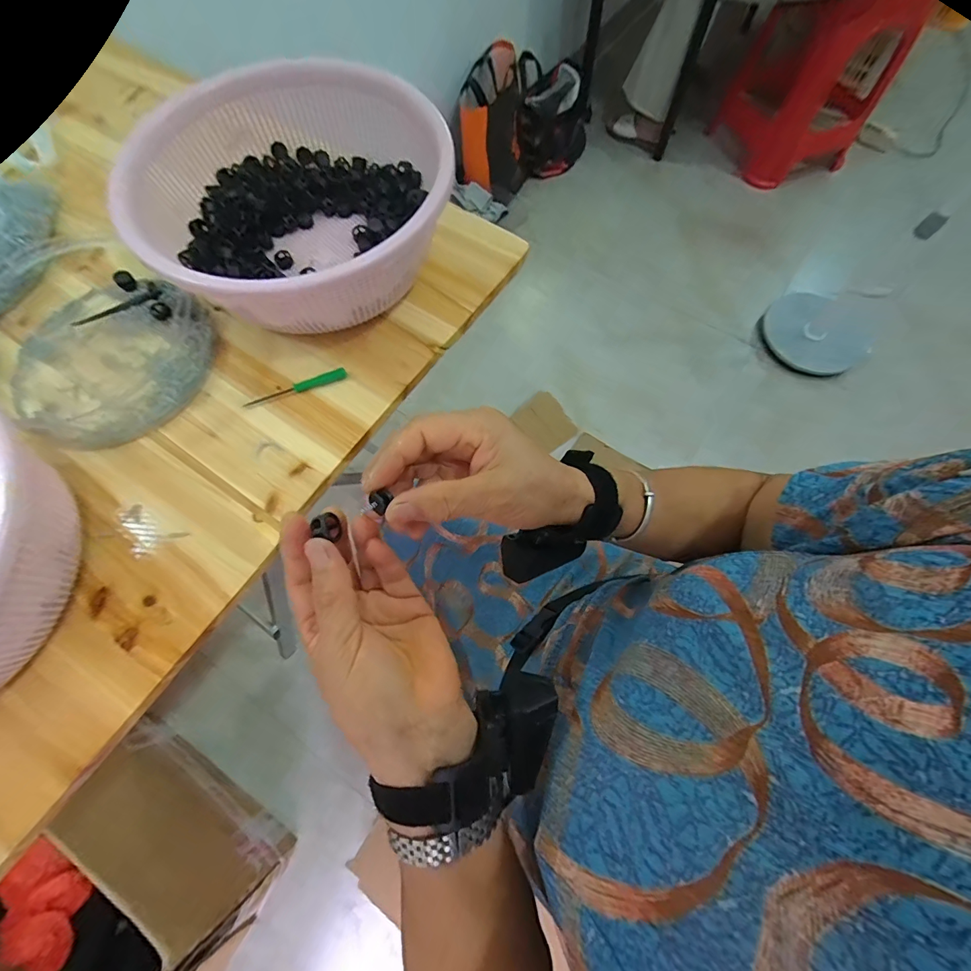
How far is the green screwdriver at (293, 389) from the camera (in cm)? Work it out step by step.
Edges: (243, 407), (346, 372)
Real size across the view ≈ 10.3 cm
Apparent size = √((346 − 243)² + (407 − 372)²) = 109 px
Focal length ≈ 430 px
Distance from the camera = focal length × real size ÷ apparent size = 430 × 10.3 ÷ 109 = 40.6 cm
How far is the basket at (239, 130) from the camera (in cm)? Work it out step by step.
Edges: (107, 185), (454, 182)
Real size across the view ≈ 33.1 cm
Apparent size = √((454 − 107)² + (185 − 182)²) = 347 px
Distance from the camera = focal length × real size ÷ apparent size = 430 × 33.1 ÷ 347 = 41.0 cm
